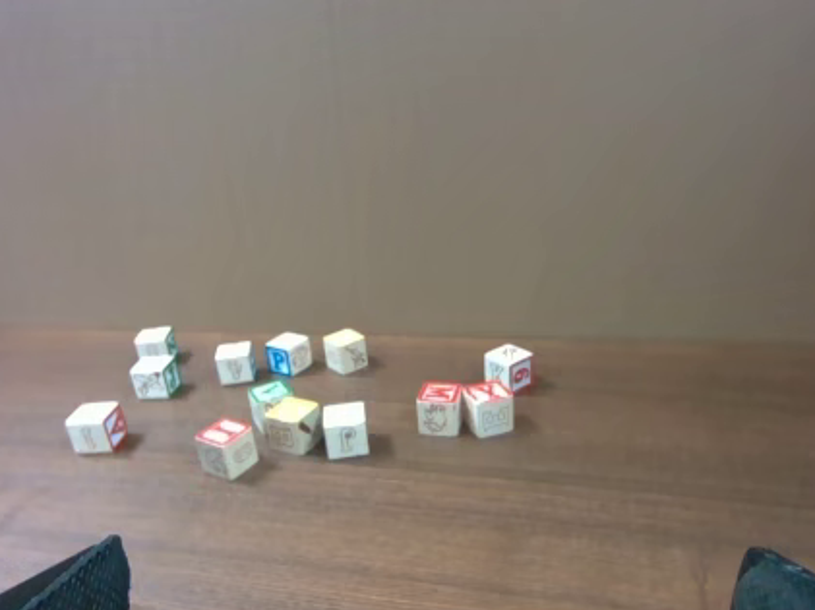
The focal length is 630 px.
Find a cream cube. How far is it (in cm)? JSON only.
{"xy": [95, 425], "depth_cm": 47.7}
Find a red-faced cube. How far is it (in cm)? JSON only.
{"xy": [225, 438], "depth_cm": 44.1}
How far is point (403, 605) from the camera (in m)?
0.330
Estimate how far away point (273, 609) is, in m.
0.335
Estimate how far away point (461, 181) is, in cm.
58.4
